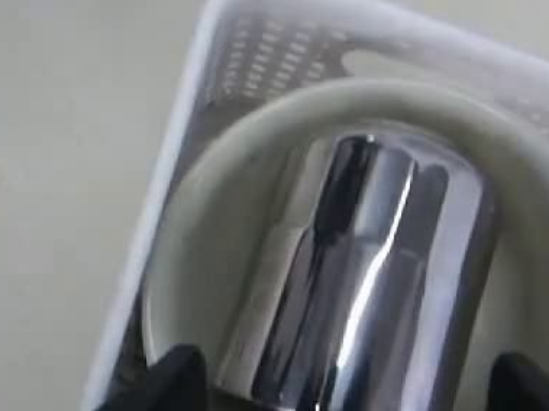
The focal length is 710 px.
the spot at (538, 378) camera range:
104 millimeters
the spot at (474, 385) depth (from camera):
226 millimeters
distance the spot at (120, 227) to the cup near (345, 366):
117 millimeters
the spot at (255, 300)-the spot at (120, 227) closer to camera:
the spot at (255, 300)
